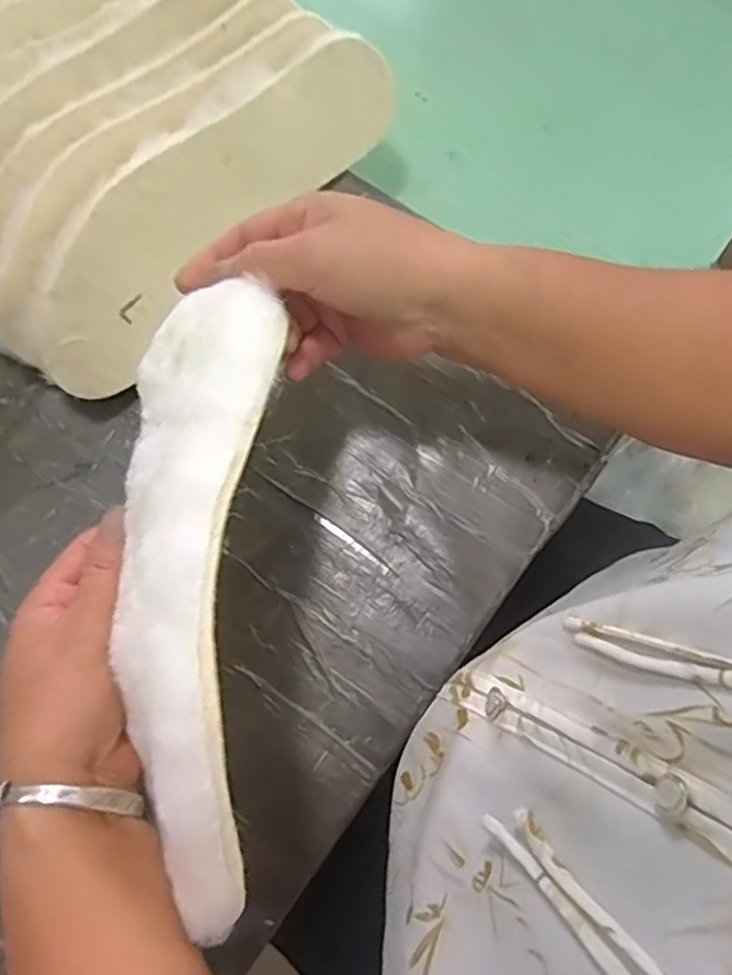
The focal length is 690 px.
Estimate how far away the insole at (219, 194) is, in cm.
42.2
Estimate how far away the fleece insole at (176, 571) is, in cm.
28.0
